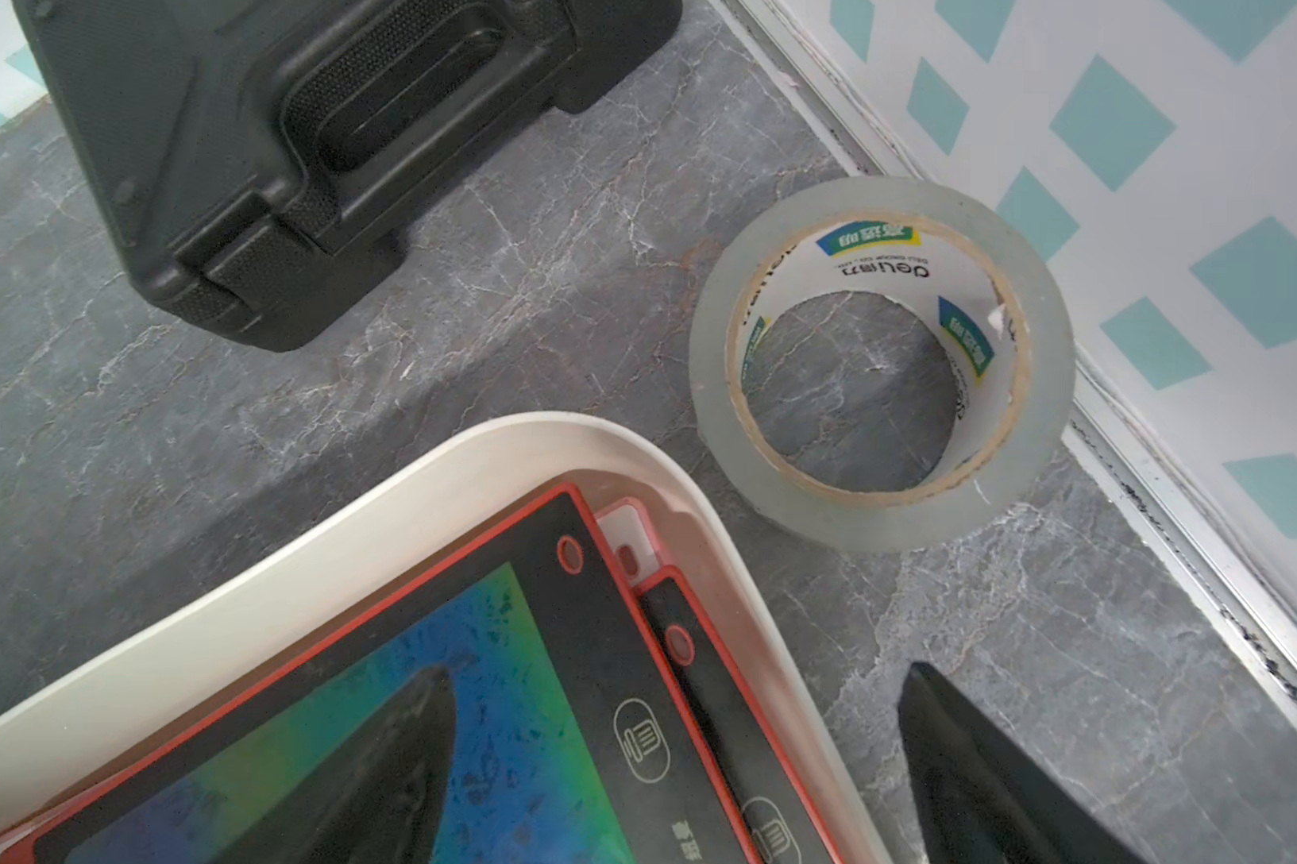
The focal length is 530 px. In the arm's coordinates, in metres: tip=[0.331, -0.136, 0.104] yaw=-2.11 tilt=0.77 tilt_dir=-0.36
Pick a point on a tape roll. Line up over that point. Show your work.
Tape roll: pixel (879, 511)
Where the gripper would land: (717, 663)
Offset right in the image ≈ 0.044 m
Offset up in the image ≈ 0.037 m
Image right, in the arm's axes = (cos(yaw), sin(yaw)) = (cos(-2.11), sin(-2.11)) = (-0.513, -0.858)
Image up, in the arm's axes = (-sin(yaw), cos(yaw)) = (0.858, -0.513)
Move = offset right × image right + offset up × image up = 0.044 × (-0.513, -0.858) + 0.037 × (0.858, -0.513) = (0.009, -0.057) m
Target = tip + move = (0.331, -0.136) + (0.009, -0.057) = (0.340, -0.193) m
Length of the move = √(0.009² + (-0.057)²) = 0.058 m
Lined up to begin with (within 0.02 m)? 0.058 ≥ 0.02, so no
